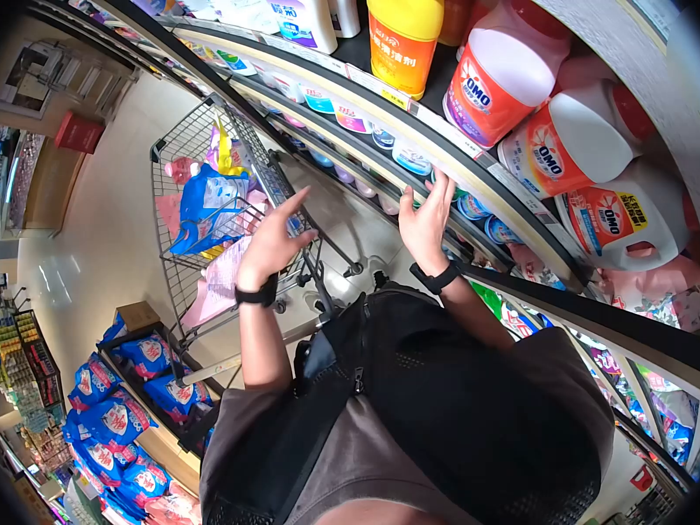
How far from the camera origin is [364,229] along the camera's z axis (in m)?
1.491

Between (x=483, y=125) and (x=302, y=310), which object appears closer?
(x=483, y=125)

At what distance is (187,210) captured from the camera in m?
0.605

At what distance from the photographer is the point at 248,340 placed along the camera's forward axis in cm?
38.0

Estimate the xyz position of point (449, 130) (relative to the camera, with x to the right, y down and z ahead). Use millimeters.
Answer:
(124, -164, 290)

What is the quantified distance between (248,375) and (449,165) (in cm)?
43.0

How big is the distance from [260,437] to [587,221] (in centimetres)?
47.6

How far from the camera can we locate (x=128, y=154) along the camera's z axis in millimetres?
1574

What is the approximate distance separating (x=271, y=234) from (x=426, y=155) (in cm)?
24.4

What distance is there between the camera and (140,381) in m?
1.171

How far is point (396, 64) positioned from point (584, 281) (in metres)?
0.404

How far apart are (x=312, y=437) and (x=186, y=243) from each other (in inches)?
24.75

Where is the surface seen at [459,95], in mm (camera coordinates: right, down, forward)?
(122, -185, 238)

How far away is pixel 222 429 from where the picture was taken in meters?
0.277

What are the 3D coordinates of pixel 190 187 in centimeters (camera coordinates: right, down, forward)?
(-41.3, -19.1, 58.7)

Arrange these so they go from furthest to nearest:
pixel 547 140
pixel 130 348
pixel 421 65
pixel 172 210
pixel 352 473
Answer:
pixel 130 348
pixel 172 210
pixel 421 65
pixel 547 140
pixel 352 473

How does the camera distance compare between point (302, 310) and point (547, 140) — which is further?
point (302, 310)

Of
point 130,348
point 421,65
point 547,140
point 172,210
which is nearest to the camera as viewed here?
point 547,140

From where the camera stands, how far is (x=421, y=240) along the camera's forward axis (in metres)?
0.402

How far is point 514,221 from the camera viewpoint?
1.012 ft

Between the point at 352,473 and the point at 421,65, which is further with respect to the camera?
the point at 421,65

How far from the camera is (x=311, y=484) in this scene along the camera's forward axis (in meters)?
0.170

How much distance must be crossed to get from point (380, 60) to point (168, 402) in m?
1.877
